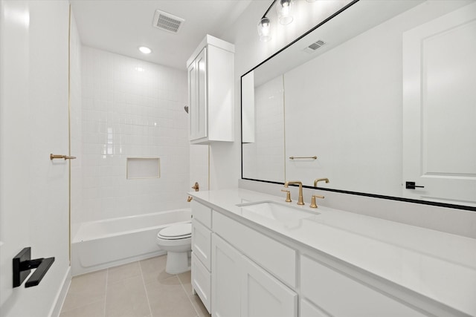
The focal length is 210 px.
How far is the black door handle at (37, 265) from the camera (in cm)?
50.6
